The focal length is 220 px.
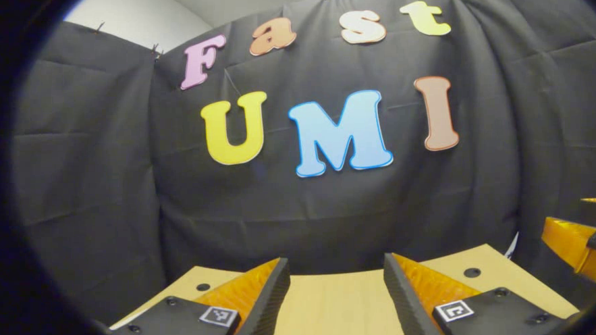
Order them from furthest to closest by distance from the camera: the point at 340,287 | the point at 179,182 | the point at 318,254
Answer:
1. the point at 179,182
2. the point at 318,254
3. the point at 340,287

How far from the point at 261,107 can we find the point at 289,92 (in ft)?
0.48

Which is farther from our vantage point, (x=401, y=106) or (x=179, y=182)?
(x=179, y=182)

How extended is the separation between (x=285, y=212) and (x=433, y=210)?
23.34 inches

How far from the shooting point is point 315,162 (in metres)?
0.85

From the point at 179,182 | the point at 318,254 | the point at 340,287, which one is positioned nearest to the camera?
the point at 340,287

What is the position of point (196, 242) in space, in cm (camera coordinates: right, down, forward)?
(-60.0, 48.2, 108.0)

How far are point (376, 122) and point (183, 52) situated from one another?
143.7cm

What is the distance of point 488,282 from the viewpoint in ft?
1.13

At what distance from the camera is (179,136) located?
43.76 inches

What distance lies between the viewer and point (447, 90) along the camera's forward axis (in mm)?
664

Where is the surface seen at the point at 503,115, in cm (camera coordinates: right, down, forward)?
(79.3, -22.8, 53.4)

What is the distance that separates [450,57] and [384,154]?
0.62 m

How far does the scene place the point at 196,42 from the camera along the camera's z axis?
3.847ft

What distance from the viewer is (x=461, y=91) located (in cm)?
64.6

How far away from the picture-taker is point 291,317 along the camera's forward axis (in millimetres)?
479

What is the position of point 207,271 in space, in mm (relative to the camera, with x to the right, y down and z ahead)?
(-422, 519, 804)

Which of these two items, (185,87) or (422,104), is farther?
(185,87)

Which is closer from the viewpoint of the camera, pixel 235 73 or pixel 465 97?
pixel 465 97

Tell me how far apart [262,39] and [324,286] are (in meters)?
1.31

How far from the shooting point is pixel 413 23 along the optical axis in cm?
71.4

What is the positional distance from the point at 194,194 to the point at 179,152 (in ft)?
0.93

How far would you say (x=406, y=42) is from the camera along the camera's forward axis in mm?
727
